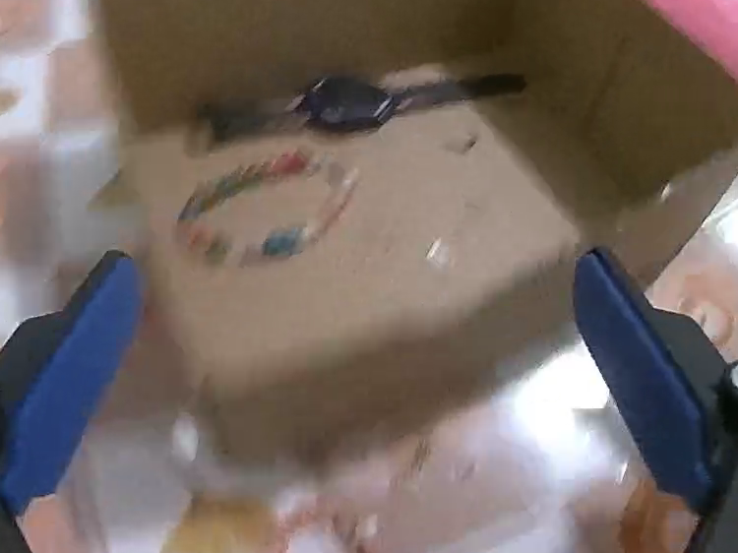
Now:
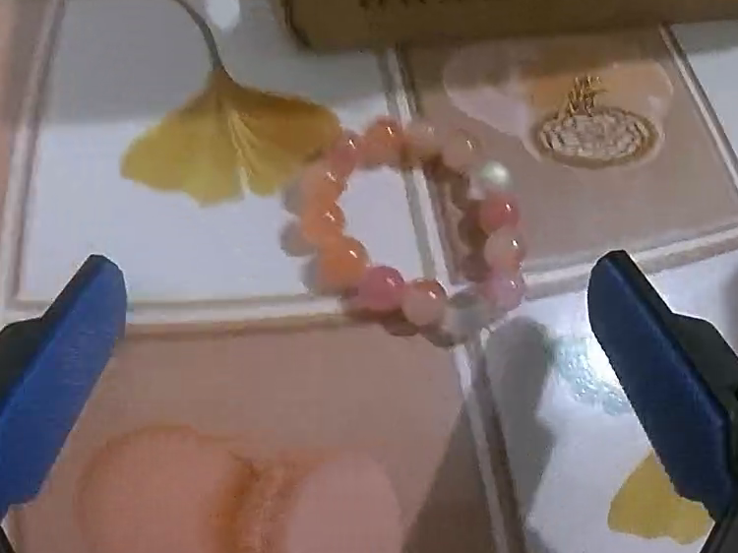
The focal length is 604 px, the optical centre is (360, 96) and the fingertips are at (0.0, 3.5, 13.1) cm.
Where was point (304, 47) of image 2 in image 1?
[240, 460]
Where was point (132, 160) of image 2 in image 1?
out of view
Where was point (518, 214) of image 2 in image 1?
[387, 546]
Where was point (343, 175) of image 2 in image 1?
[285, 542]
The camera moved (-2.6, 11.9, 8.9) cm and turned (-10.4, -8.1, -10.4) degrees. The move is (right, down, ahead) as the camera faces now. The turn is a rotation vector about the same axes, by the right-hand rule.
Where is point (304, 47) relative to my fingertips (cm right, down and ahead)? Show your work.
Same point in image 1: (240, 460)
Lens distortion: too large to triangulate
Estimated depth ≈ 16.1 cm
Right of the camera = (x - centre x) × depth / focal length = (304 - 360) × 16.1 / 604 = -1.5 cm
Down from the camera = (y - centre y) × depth / focal length = (47 - 96) × 16.1 / 604 = -1.3 cm
From the fingertips = (right, down, depth) - fingertips = (-1.5, -1.3, 16.1) - (0.0, 3.5, 13.1) = (-1.5, -4.8, 3.0) cm
Between the fingers? no
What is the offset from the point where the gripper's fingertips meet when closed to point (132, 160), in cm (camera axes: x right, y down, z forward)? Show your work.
Same point in image 1: out of view, so can't triangulate
Estimated depth ≈ 13.4 cm
Right of the camera ≈ -5.4 cm
Down from the camera ≈ 1.5 cm
From the fingertips = (right, down, depth) - fingertips = (-5.4, 1.5, 13.4) - (0.0, 3.5, 13.1) = (-5.4, -2.0, 0.3) cm
Between the fingers? no
